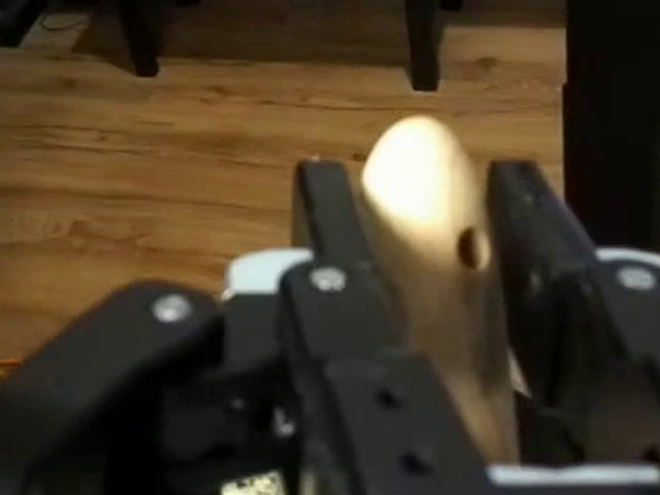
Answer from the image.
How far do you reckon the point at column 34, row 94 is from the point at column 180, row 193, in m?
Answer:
0.422 m.
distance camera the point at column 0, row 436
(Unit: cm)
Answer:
10.1 cm.
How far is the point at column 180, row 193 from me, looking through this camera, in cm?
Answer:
173.1 cm.
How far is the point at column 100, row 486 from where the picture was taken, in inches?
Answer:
4.3 in.
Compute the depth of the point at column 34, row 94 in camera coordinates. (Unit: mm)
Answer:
1951 mm.
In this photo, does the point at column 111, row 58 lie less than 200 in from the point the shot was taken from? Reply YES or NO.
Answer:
YES.
